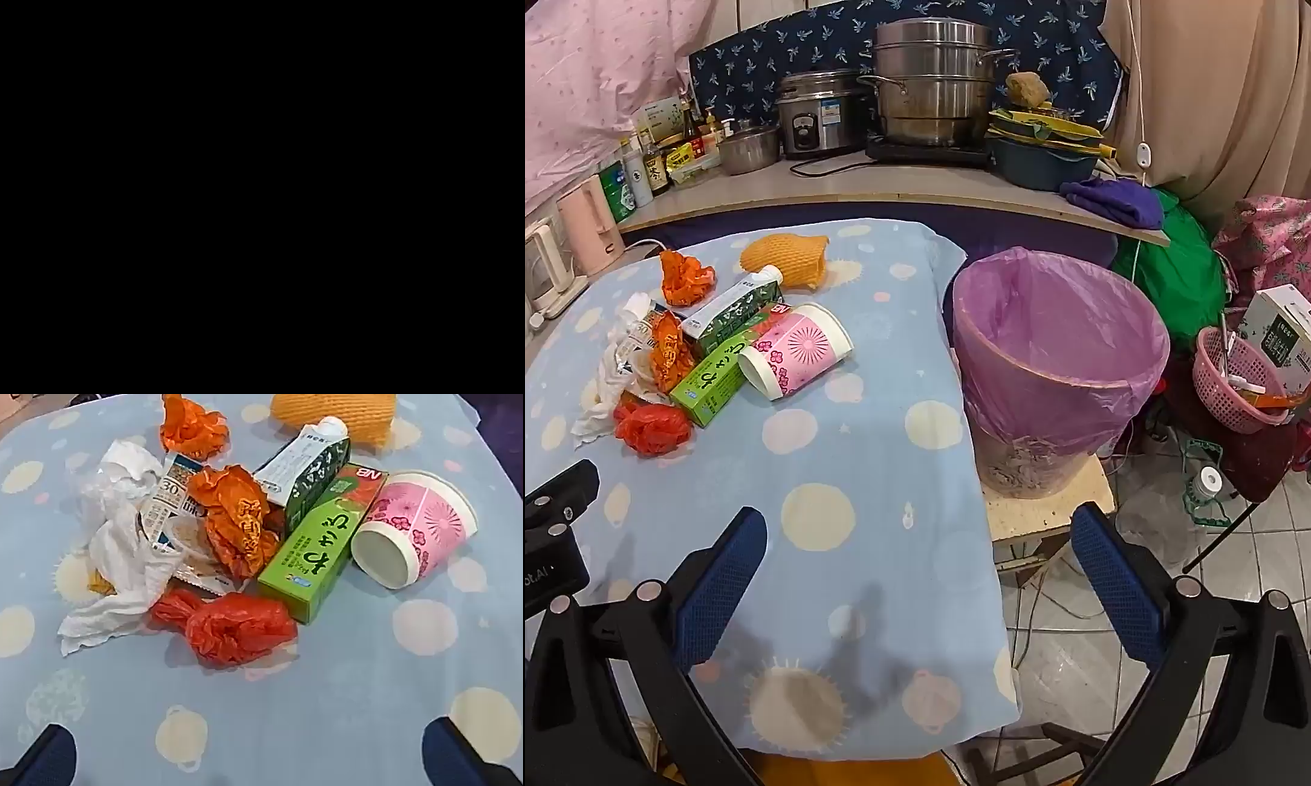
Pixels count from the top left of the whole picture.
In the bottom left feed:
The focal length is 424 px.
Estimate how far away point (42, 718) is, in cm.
26.9
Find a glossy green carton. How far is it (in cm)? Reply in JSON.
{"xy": [318, 545], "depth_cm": 29.1}
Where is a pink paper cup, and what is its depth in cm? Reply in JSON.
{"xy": [418, 528], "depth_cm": 26.6}
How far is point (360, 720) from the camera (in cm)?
24.3
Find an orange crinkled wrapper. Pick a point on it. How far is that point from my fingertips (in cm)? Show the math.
Where the fingertips would meet: at (245, 709), depth ≈ 13.1 cm
Orange crinkled wrapper: at (236, 514), depth ≈ 28.7 cm
Forward = object depth - fingertip depth = 28.7 - 13.1 = 15.6 cm
Right of the fingertips ≈ -0.6 cm
Down from the fingertips ≈ -9.3 cm
Straight-line distance = √(forward² + right² + down²) = √(15.6² + (-0.6)² + (-9.3)²) = 18.2 cm
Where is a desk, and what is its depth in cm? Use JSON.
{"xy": [218, 745], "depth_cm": 24.6}
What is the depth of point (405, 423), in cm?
41.7
